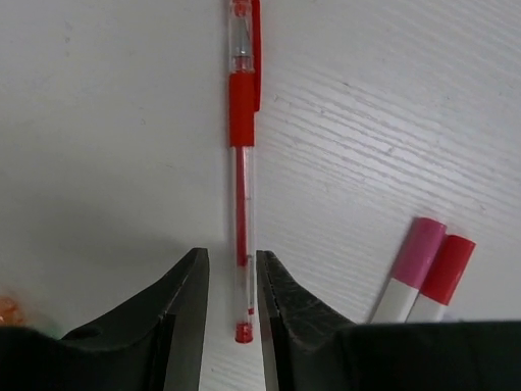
Q: How far forward, along the gripper's axis, is the red pen at (x=245, y=85) from the tips of the jaws?
A: 5.9 centimetres.
Q: What lateral offset separates the pink-capped marker at (x=421, y=244) from the gripper's fingertips?
A: 8.1 centimetres right.
Q: Which side of the fingers is the red pen at (x=245, y=85) on, and how far over?
A: 0.5 centimetres right.
Q: What forward advance puts the fingertips level with the pink-capped marker at (x=421, y=244)?
A: 1.6 centimetres.
